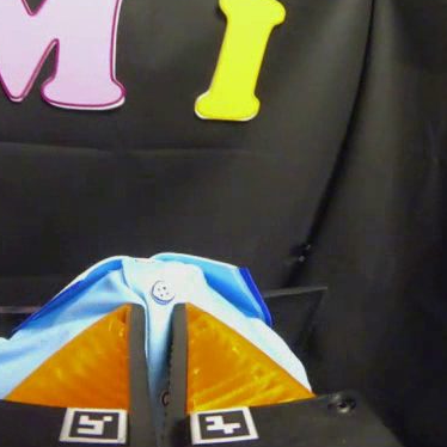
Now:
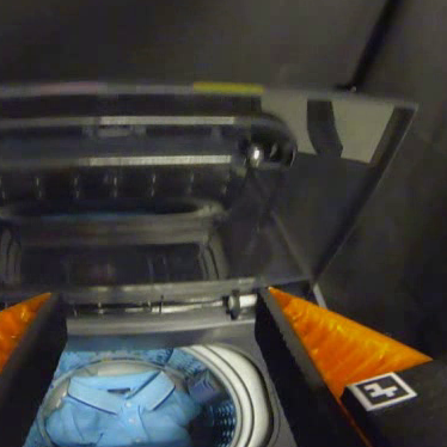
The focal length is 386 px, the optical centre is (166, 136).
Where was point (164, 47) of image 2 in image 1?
[156, 232]
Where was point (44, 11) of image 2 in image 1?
[62, 206]
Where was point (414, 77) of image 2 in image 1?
[355, 232]
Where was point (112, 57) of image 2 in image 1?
[115, 241]
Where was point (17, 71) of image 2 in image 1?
[37, 250]
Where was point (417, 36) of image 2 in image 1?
[361, 198]
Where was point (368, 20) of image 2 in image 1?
[320, 190]
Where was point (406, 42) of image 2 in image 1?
[352, 204]
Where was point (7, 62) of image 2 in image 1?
[29, 243]
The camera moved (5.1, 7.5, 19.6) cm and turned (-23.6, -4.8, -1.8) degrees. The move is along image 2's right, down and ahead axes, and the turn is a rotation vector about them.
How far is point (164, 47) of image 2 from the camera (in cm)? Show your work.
In image 1: (156, 232)
Lens distortion: too large to triangulate
Depth by eye ≈ 68.7 cm
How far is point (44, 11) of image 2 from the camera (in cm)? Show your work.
In image 1: (62, 206)
Lens distortion: too large to triangulate
Depth by eye ≈ 58.7 cm
